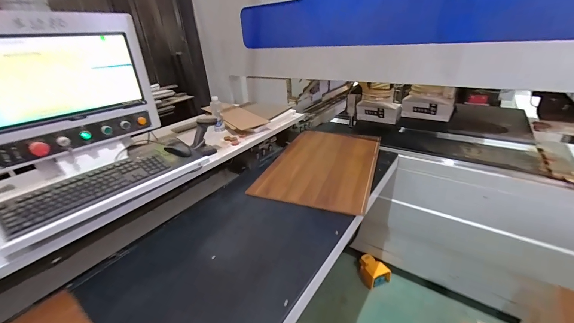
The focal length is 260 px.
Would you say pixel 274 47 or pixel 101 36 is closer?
pixel 101 36

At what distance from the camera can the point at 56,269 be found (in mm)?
1013

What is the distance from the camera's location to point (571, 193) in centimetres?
109.1

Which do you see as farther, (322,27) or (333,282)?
(333,282)

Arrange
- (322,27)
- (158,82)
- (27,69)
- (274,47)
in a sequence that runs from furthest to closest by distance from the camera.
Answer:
(158,82), (274,47), (322,27), (27,69)

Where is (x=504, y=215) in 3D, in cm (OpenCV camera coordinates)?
(110.0, 27.1, 129.5)

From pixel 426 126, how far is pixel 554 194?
707 mm

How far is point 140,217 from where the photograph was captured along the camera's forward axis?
1.218 m

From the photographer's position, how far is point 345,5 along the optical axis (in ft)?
4.238

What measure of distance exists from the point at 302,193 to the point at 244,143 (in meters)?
0.410

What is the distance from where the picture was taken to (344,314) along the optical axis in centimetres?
159.6

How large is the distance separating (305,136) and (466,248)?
1.160m

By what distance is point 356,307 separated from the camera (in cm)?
162.3

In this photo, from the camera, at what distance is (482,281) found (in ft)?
4.806

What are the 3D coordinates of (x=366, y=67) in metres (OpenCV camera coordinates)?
(0.460, -0.545, 1.483)

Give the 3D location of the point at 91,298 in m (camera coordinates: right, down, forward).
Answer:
(-0.550, 0.384, 0.718)

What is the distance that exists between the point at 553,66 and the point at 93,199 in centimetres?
234.5

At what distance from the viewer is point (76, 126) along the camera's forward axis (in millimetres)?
855

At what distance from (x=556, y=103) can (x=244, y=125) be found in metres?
2.075

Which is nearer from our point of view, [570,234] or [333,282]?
[570,234]

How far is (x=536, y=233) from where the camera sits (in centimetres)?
124.5

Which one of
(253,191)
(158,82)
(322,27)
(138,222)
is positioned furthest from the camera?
(158,82)

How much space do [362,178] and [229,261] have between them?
0.659m
